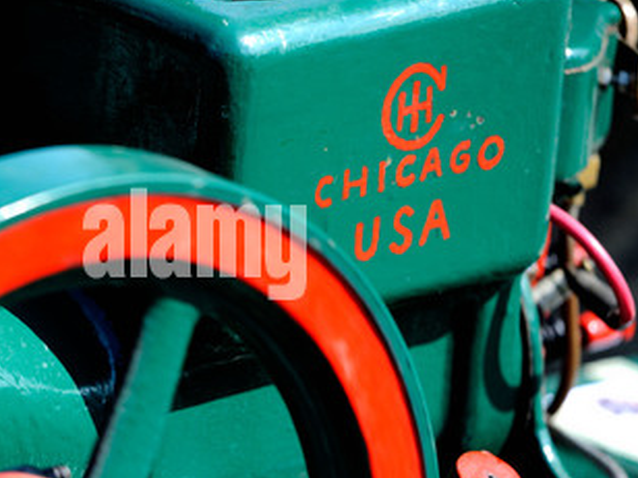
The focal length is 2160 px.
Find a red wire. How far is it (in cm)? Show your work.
Position in the image: (599, 261)
Edge pixels: (556, 205), (634, 317)
Size in the image = sqrt((634 - 556)**2 + (317 - 205)**2) = 136 px
True size ~ 11.6 cm
Depth = focal length * true size / size in the image = 2160 * 11.6 / 136 = 184.2 cm
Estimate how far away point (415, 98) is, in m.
1.51
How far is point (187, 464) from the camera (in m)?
1.57
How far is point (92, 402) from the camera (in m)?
1.53
